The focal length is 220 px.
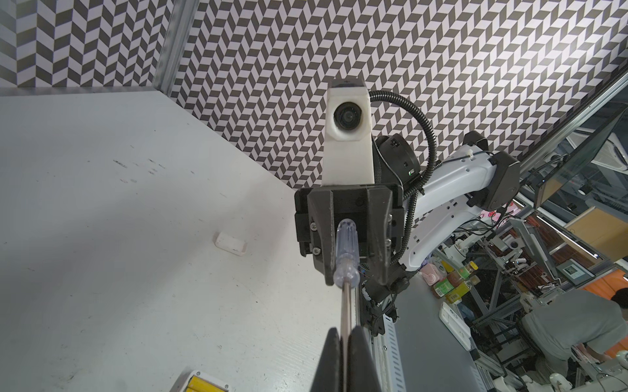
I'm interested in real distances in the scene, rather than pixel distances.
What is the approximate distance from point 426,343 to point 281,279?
1.489 feet

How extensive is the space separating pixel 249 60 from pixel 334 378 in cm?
77.1

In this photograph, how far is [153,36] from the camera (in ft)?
1.752

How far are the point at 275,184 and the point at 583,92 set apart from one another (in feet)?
3.165

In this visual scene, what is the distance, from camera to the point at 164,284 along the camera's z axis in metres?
0.303

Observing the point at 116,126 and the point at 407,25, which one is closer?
the point at 116,126

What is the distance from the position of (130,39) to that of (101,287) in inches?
20.82

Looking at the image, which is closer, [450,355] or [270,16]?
[270,16]

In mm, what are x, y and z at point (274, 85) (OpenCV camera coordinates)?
(-191, -363, 658)

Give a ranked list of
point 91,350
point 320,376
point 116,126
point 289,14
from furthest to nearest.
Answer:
point 289,14 → point 116,126 → point 91,350 → point 320,376

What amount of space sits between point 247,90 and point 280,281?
1.814 ft

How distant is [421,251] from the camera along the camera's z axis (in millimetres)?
489

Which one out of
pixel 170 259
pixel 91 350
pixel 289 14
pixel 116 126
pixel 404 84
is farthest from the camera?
pixel 404 84

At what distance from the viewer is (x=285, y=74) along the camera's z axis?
2.117ft

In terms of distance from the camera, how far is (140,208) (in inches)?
13.91

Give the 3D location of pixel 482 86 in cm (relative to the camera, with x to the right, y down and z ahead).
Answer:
(43.1, -36.5, 66.2)

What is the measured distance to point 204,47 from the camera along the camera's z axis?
618 mm

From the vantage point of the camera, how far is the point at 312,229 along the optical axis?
18.8cm

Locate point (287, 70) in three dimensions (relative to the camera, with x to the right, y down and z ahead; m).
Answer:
(-0.146, -0.395, 0.639)

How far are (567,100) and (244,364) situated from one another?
3.459ft

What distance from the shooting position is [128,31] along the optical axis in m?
0.476

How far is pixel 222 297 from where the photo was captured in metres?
0.343
